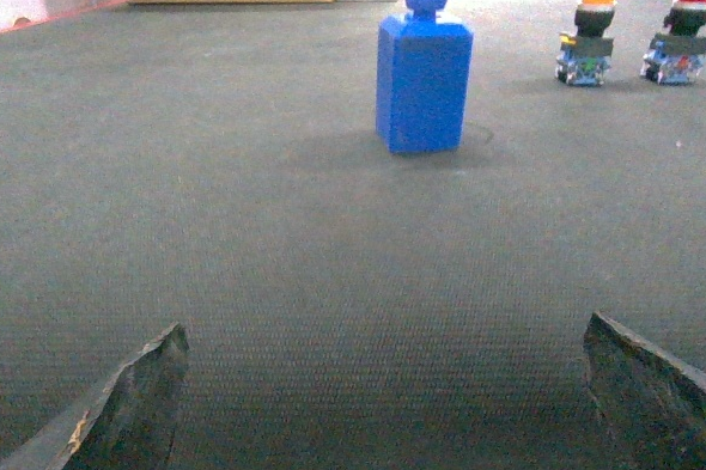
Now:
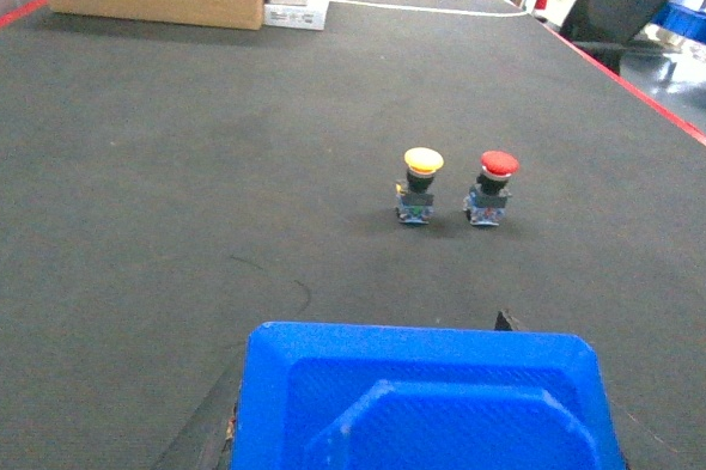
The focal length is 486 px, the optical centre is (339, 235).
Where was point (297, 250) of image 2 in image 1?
hidden
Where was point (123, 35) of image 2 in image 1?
[199, 9]
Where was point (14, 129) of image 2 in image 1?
[101, 53]
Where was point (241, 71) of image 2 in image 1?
[325, 20]
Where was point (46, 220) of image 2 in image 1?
[145, 96]
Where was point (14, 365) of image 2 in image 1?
[128, 186]
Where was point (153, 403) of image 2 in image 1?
[323, 213]
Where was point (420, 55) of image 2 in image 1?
[509, 8]
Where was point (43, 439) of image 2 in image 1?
[178, 244]
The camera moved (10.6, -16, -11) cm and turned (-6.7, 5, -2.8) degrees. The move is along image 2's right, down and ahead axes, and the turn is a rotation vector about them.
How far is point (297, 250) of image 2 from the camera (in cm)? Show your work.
Match in image 1: hidden, so can't triangulate
Depth ≈ 48.4 cm
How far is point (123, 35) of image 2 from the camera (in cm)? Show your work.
Match in image 1: (199, 9)
Lens distortion: small
Without the rotation = (199, 9) rotated by (6.7, -5, 2.8) degrees = (154, -81)
Parallax in y = -81 - 35 = -116 px
Pixels from centre = -81 - 235 = -316 px
Depth = (focal length · move down - pixels from centre · move ahead) / parallax = (486 · (-16) - (-316) · (-11)) / (-116) = (-7776 - 3476) / (-116) = -11252 / (-116) = 97.0 cm
